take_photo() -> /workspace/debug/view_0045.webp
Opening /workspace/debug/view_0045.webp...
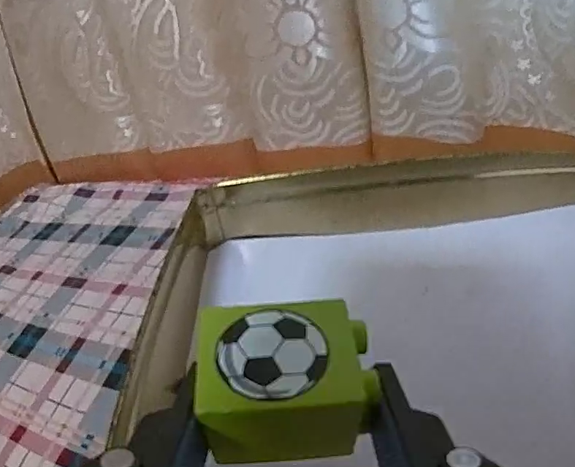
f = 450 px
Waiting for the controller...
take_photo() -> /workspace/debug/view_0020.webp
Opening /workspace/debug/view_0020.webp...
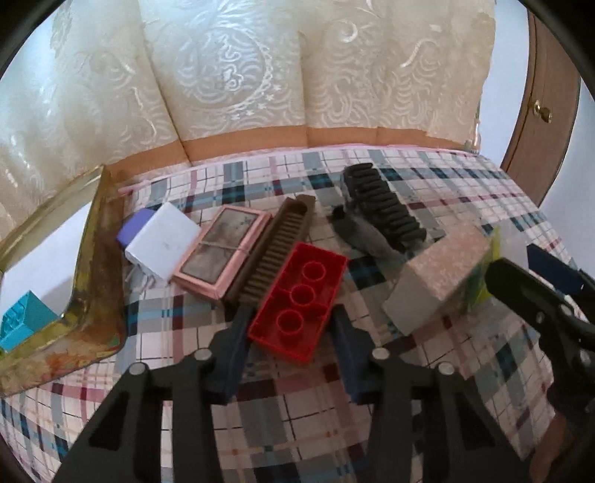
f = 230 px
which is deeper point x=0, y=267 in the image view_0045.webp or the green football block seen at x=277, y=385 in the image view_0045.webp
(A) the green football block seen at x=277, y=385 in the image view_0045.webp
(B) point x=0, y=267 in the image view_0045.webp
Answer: B
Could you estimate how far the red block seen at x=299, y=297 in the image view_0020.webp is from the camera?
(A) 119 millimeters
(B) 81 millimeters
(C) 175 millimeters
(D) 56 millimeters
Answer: A
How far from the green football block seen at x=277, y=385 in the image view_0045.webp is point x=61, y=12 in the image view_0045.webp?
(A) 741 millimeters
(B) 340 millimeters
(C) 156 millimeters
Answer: B
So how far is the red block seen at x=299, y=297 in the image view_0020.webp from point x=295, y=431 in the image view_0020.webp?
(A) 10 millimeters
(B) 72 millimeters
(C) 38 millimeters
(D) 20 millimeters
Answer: B
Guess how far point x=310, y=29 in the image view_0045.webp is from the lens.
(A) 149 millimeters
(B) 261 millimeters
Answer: B
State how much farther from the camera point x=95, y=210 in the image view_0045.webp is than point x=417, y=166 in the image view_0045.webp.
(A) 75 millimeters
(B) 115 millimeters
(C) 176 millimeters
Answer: B
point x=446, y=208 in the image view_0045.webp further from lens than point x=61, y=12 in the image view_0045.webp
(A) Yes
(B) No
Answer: B
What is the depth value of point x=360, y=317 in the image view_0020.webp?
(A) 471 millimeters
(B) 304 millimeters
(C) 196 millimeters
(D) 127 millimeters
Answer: D
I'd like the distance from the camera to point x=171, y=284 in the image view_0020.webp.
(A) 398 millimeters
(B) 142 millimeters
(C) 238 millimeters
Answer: B
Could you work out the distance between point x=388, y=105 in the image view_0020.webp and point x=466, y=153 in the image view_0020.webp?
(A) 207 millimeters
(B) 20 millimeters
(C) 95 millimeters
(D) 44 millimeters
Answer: A
